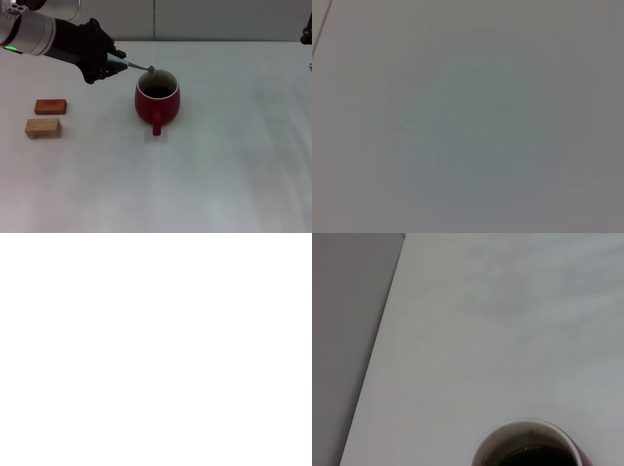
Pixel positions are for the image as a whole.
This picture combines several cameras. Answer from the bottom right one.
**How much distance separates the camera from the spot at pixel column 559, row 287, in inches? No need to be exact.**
Somewhere near 19 in.

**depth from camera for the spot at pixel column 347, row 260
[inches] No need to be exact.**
Looks like 20 in.

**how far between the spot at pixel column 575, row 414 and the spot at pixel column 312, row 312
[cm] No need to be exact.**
Somewhere around 28 cm.

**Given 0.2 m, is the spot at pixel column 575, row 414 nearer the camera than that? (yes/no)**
No.

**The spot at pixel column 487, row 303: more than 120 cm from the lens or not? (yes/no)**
No.

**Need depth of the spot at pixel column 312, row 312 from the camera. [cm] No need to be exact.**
It's 44 cm away.

